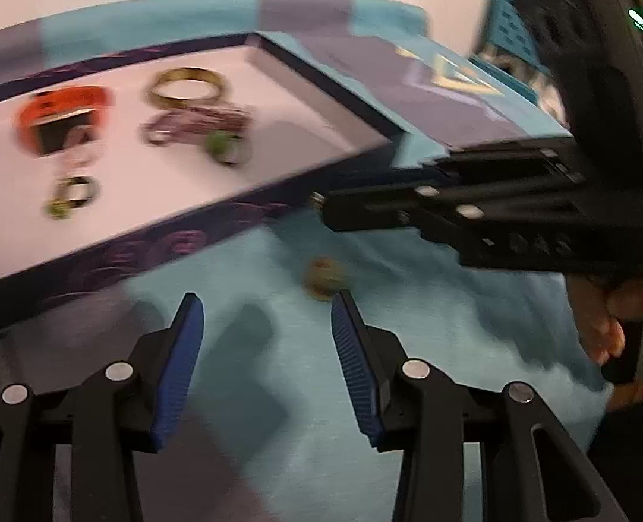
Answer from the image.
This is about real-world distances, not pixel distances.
distance between pixel (150, 505) and pixel (104, 79):
28 centimetres
depth reading for pixel (150, 505):
10 centimetres
pixel (296, 117) depth value:
26 centimetres
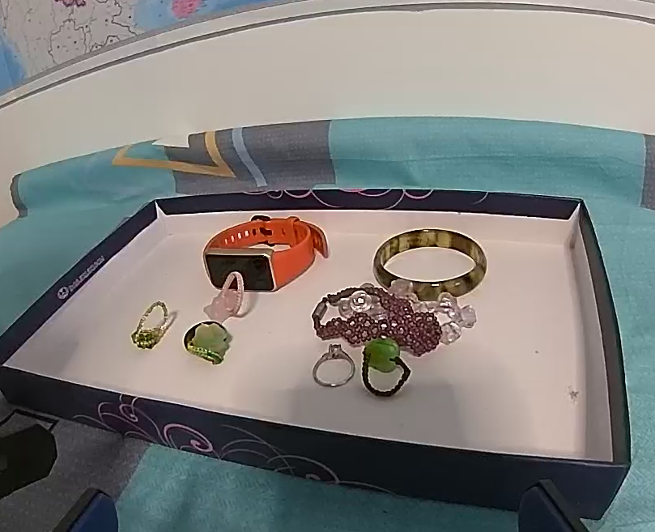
distance between pixel (505, 303) and pixel (281, 49):
29 centimetres
depth reading for pixel (505, 303):
24 centimetres
pixel (508, 89) depth value:
35 centimetres
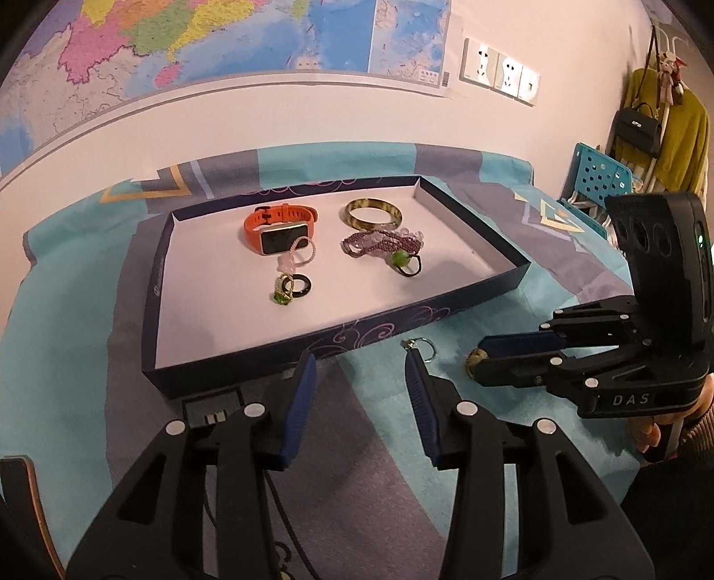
distance between pixel (383, 459) and pixel (529, 402):
11 centimetres
depth reading for pixel (398, 474):
12 centimetres
pixel (236, 138) depth value:
31 centimetres
